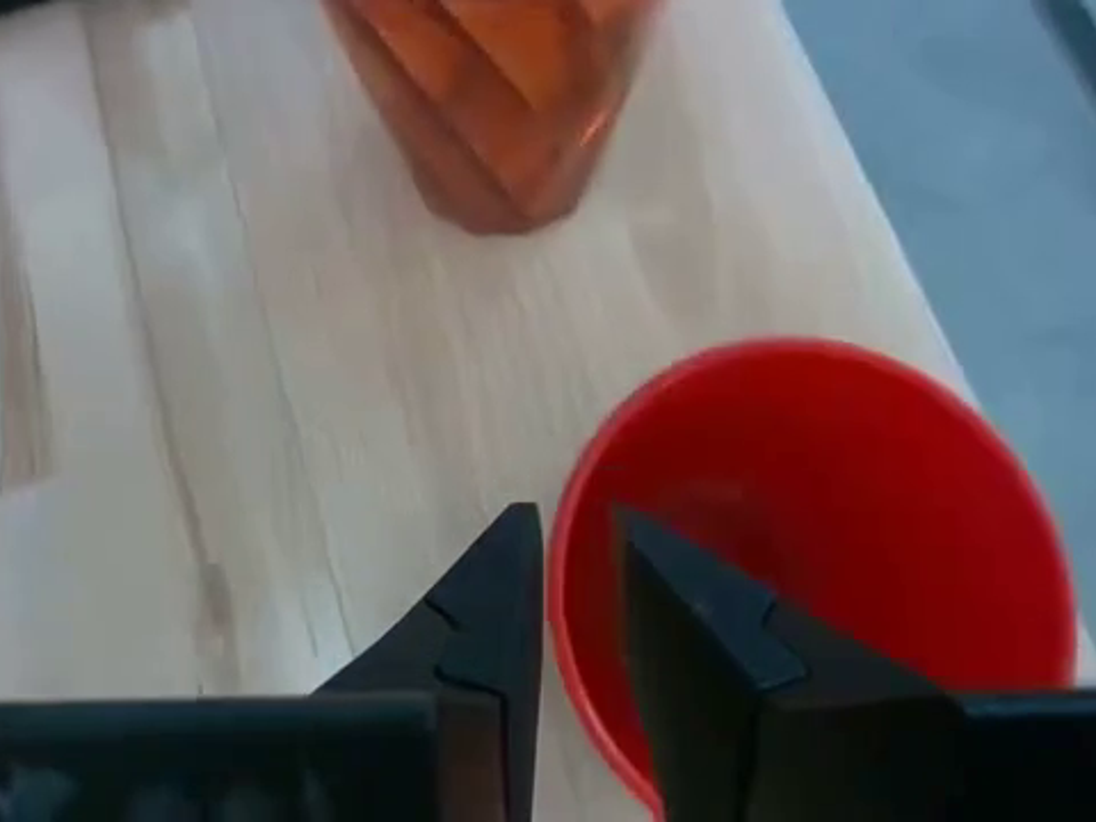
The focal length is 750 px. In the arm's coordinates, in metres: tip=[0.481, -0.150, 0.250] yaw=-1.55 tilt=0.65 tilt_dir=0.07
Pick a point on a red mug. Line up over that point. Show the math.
Red mug: pixel (823, 549)
Spot straight below the gripper: (561, 601)
Error right in the picture ≈ 0.057 m
Error up in the picture ≈ 0.005 m
Picture right, in the arm's axes = (cos(yaw), sin(yaw)) = (cos(-1.55), sin(-1.55)) = (0.021, -1.000)
Picture up, in the arm's axes = (-sin(yaw), cos(yaw)) = (1.000, 0.021)
Move = error right × picture right + error up × picture up = 0.057 × (0.021, -1.000) + 0.005 × (1.000, 0.021) = (0.006, -0.057) m
Target = tip + move = (0.481, -0.150) + (0.006, -0.057) = (0.487, -0.207) m
Length of the move = √(0.006² + (-0.057)²) = 0.057 m
Already lined up (within 0.02 m)? 0.057 ≥ 0.02, so no
